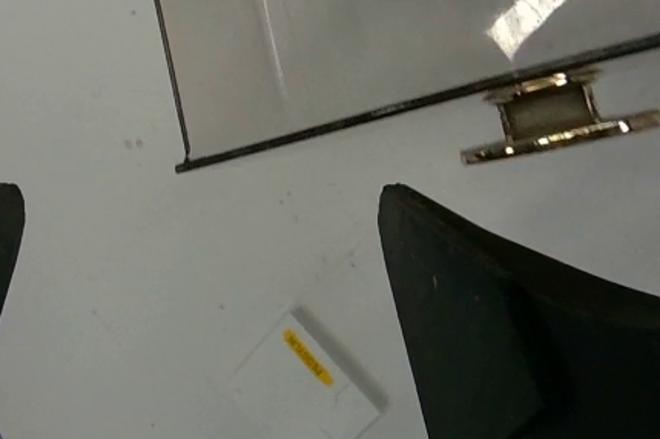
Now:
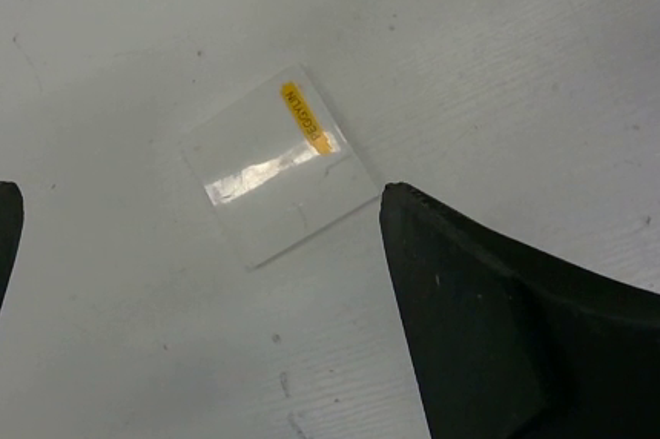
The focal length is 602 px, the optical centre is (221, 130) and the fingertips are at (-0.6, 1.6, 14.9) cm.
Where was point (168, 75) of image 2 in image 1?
[202, 331]
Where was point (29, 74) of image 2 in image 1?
[110, 339]
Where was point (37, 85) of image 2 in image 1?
[117, 345]
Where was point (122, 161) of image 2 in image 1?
[190, 404]
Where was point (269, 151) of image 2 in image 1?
[290, 387]
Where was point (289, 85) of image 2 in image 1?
[288, 332]
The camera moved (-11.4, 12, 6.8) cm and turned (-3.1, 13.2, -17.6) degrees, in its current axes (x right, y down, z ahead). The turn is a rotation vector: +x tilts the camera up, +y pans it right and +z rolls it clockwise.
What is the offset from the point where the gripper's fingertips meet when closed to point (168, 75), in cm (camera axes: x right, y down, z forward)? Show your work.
Match in image 1: (202, 331)
Lens distortion: small
Corrected for the turn = (202, 331) rotated by (3.1, -13.2, 17.6) degrees = (5, 267)
Disparity in y = 267 − 75 = 192 px
Pixels from centre = 267 − 130 = 137 px
Depth = (focal length × move down − pixels from centre × move ahead) ÷ disparity = (602 × 12 − 137 × 6.8) ÷ 192 = (7224 − 931.6) ÷ 192 = 6292.4 ÷ 192 = 32.8 cm
Right of the camera = (x − centre x) × depth ÷ focal length = (168 − 221) × 32.8 ÷ 602 = -2.9 cm
Down from the camera = (y − centre y) × depth ÷ focal length = (75 − 130) × 32.8 ÷ 602 = -3.0 cm
From the fingertips = (right, down, depth) − fingertips = (-2.9, -3.0, 32.8) − (-0.6, 1.6, 14.9) = (-2.3, -4.6, 17.9) cm
Between the fingers? no
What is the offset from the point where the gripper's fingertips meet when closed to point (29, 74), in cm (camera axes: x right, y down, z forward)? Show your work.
Match in image 1: (110, 339)
Lens distortion: small
Corrected for the turn = (110, 339) rotated by (3.1, -13.2, 17.6) degrees = (-97, 251)
Disparity in y = 251 − 74 = 177 px
Pixels from centre = 251 − 130 = 121 px
Depth = (focal length × move down − pixels from centre × move ahead) ÷ disparity = (602 × 12 − 121 × 6.8) ÷ 177 = (7224 − 822.8) ÷ 177 = 6401.2 ÷ 177 = 36.2 cm
Right of the camera = (x − centre x) × depth ÷ focal length = (29 − 221) × 36.2 ÷ 602 = -11.5 cm
Down from the camera = (y − centre y) × depth ÷ focal length = (74 − 130) × 36.2 ÷ 602 = -3.4 cm
From the fingertips = (right, down, depth) − fingertips = (-11.5, -3.4, 36.2) − (-0.6, 1.6, 14.9) = (-10.9, -5.0, 21.3) cm
Between the fingers? no
